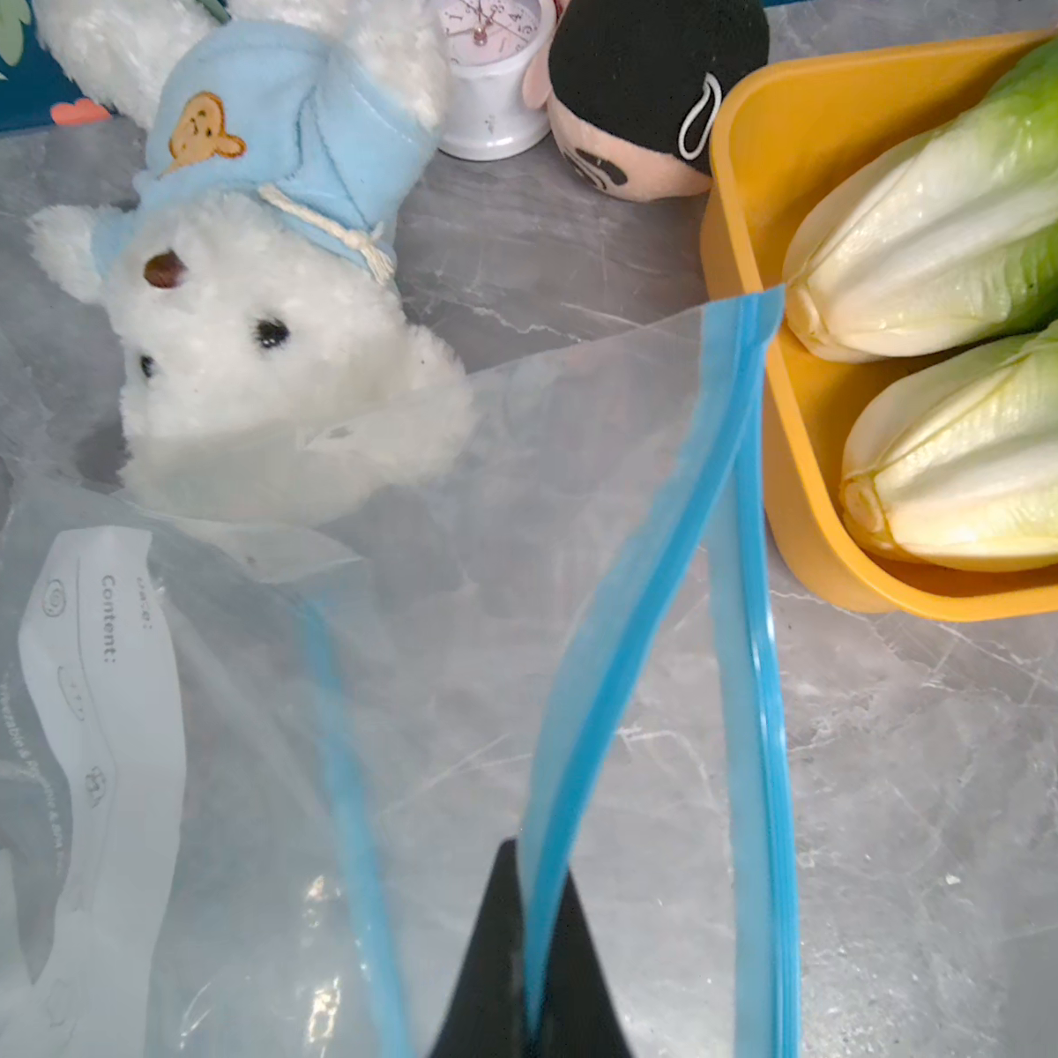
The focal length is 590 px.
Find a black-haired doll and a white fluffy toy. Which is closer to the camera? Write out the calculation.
Black-haired doll: pixel (646, 82), depth ≈ 26.6 cm
White fluffy toy: pixel (271, 367), depth ≈ 21.4 cm
Depths: 21.4 < 26.6
Answer: white fluffy toy
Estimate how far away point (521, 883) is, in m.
0.08
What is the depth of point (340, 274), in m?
0.23
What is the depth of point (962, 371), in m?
0.25
